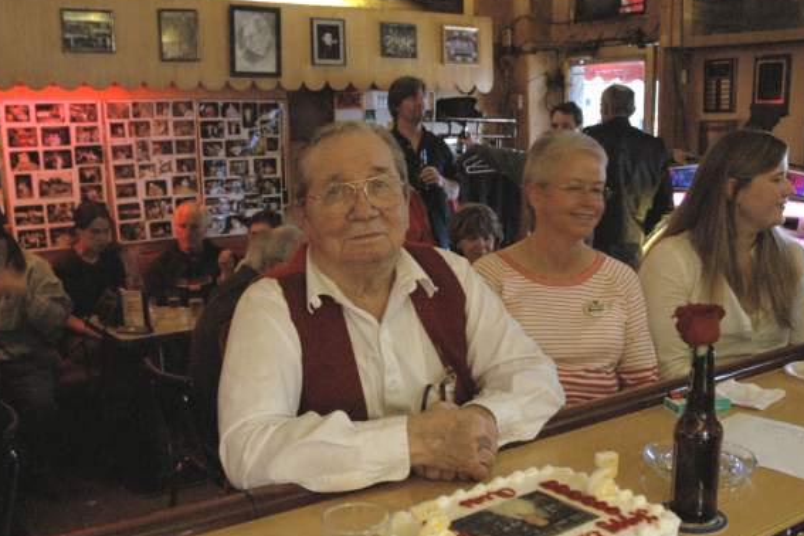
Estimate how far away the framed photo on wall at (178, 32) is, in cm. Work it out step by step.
Edge pixels: (178, 8), (178, 62)
True size ≈ 34.6 cm
Apparent size = 62 − 8 = 54 px
Focal length ≈ 860 px
Depth = focal length × true size ÷ apparent size = 860 × 34.6 ÷ 54 = 551.0 cm
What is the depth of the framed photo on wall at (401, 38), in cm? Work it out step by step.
Edge pixels: (379, 40), (418, 40)
True size ≈ 29.0 cm
Apparent size = 418 − 379 = 39 px
Depth = focal length × true size ÷ apparent size = 860 × 29.0 ÷ 39 = 639.5 cm
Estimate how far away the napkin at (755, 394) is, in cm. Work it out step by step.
Edge pixels: (715, 386), (782, 399)
True size ≈ 16.0 cm
Apparent size = √((782 − 715)² + (399 − 386)²) = 68 px
Depth = focal length × true size ÷ apparent size = 860 × 16.0 ÷ 68 = 202.4 cm
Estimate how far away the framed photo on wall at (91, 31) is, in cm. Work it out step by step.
Edge pixels: (60, 31), (114, 31)
True size ≈ 32.6 cm
Apparent size = 114 − 60 = 54 px
Depth = focal length × true size ÷ apparent size = 860 × 32.6 ÷ 54 = 519.2 cm
